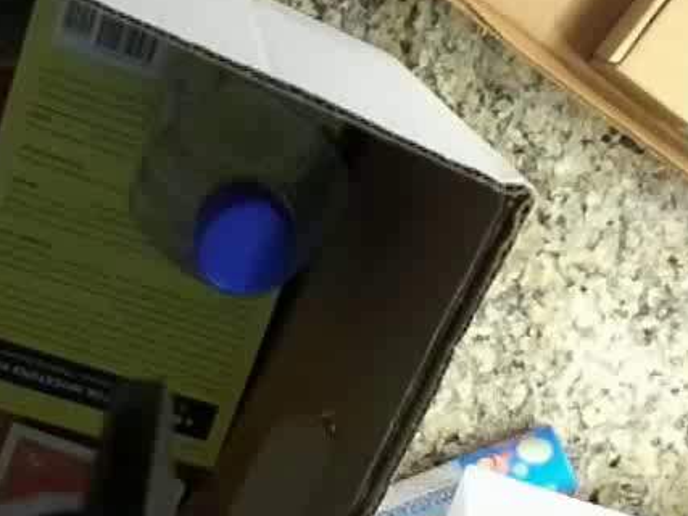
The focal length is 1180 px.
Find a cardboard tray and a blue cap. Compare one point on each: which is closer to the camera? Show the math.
Cardboard tray: pixel (659, 110), depth: about 53.9 cm
Blue cap: pixel (247, 239), depth: about 33.3 cm
Depths: 33.3 < 53.9
Answer: blue cap
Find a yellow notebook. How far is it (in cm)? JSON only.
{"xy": [45, 249], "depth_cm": 52.4}
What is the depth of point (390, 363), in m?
0.350
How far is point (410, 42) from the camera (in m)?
0.540
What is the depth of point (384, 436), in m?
0.332
